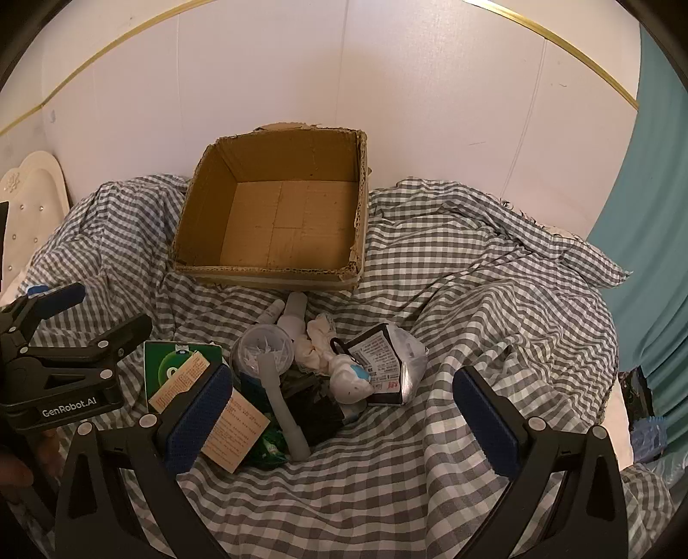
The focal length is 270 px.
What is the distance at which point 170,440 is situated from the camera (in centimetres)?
5.8

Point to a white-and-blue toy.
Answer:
[351, 383]

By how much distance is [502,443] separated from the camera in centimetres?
6.5

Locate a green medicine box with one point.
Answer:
(166,366)

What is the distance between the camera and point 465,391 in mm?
96

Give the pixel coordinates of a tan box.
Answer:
[234, 430]

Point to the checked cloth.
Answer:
(473, 301)

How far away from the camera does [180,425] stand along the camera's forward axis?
0.213ft

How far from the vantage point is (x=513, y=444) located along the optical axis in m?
0.059

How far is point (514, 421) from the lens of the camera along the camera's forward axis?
6.7cm

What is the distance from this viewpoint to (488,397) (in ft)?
0.267

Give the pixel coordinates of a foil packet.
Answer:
(383, 366)

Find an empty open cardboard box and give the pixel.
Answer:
(202, 202)

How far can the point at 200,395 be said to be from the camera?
80 mm
